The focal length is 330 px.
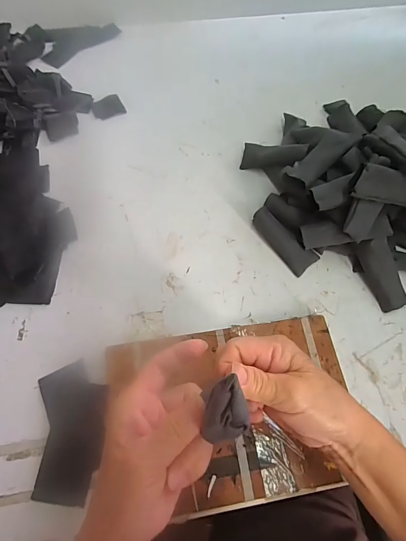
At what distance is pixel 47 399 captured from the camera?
37.2 cm

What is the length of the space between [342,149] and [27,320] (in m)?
0.466

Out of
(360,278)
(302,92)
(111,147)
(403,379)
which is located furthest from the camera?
(302,92)

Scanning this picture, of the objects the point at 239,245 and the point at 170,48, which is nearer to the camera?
the point at 239,245

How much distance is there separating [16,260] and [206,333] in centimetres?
26.5

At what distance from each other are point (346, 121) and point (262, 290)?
1.007 feet

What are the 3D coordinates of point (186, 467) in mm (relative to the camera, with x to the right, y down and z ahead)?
(-10, 128, 212)

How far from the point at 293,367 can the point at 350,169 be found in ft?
0.999

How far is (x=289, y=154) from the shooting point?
0.478 m

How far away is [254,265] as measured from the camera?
1.494ft

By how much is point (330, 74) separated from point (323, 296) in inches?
18.68

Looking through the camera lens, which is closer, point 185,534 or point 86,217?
point 185,534

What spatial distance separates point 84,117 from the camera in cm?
56.5

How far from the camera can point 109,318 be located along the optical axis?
41.7 centimetres

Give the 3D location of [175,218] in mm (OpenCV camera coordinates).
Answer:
(-40, -78, 485)

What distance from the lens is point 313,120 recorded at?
0.570 metres

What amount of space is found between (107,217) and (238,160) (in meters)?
0.231

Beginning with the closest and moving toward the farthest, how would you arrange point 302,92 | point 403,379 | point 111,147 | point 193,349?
point 193,349 < point 403,379 < point 111,147 < point 302,92

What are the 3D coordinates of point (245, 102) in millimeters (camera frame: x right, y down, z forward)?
(77, -308, 598)

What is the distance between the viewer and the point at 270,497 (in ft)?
1.097

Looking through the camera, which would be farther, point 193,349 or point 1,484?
point 1,484

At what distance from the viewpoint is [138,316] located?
41.9 cm

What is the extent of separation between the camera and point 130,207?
492 mm
